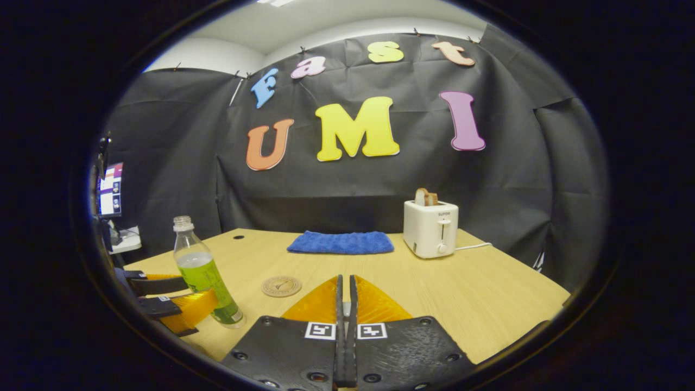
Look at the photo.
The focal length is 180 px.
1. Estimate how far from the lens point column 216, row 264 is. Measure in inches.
14.8 inches
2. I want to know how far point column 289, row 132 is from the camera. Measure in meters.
0.769 meters
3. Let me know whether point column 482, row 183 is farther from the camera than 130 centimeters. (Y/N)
N
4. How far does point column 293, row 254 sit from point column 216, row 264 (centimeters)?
26.4 centimeters
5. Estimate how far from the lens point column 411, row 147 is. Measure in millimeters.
617 millimeters
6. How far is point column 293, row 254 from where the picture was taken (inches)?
20.0 inches
